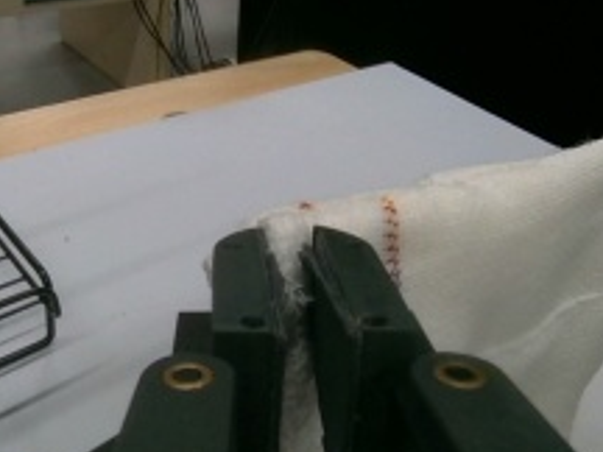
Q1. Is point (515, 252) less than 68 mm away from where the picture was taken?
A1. No.

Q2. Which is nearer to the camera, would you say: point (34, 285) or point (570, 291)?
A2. point (570, 291)

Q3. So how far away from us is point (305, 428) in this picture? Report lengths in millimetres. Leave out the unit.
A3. 92

